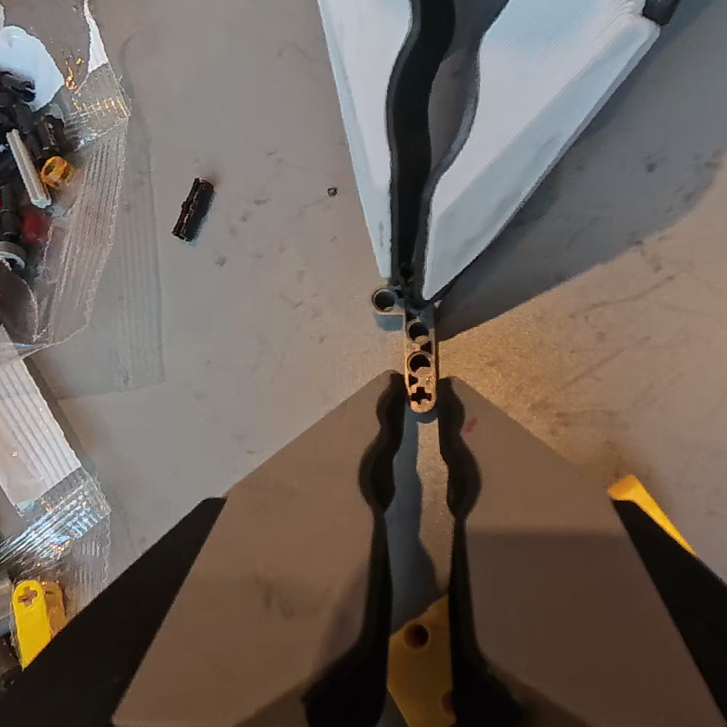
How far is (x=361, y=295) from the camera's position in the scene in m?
0.164

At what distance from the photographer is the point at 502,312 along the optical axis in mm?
155

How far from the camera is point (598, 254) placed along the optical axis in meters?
0.154

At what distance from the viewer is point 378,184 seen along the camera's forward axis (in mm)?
128

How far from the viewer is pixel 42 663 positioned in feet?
0.232

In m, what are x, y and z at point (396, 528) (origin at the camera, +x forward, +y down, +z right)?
(0.148, 0.041, 0.009)

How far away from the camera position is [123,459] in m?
0.166

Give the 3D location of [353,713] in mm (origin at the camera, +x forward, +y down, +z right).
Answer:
(69, 42, -1)

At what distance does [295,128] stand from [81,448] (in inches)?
4.01

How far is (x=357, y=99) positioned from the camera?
0.124 metres

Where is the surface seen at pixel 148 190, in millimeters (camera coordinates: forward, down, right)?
(182, -45, -56)

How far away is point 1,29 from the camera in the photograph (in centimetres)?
18.2

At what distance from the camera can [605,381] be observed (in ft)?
0.481
